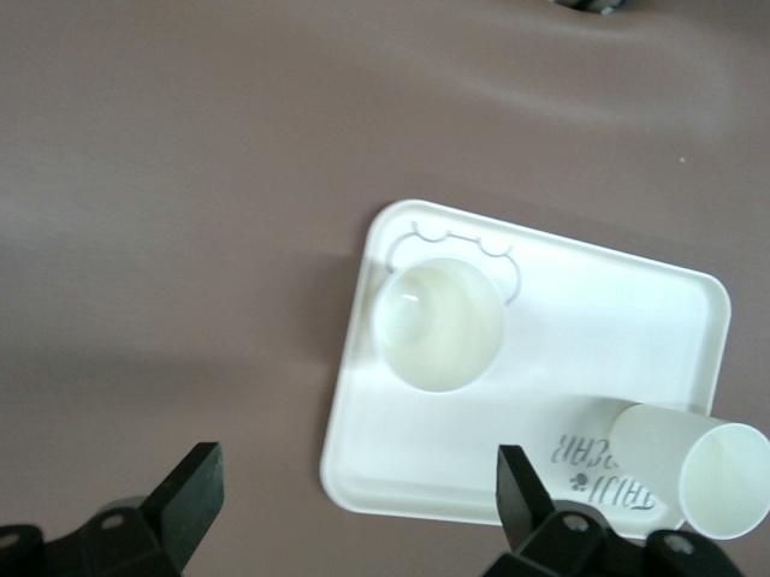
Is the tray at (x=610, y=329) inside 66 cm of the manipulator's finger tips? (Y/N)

Y

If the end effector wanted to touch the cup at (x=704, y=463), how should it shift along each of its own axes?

right 23.5 cm, then down 7.3 cm, then forward 16.0 cm

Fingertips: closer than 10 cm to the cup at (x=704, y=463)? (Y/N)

N

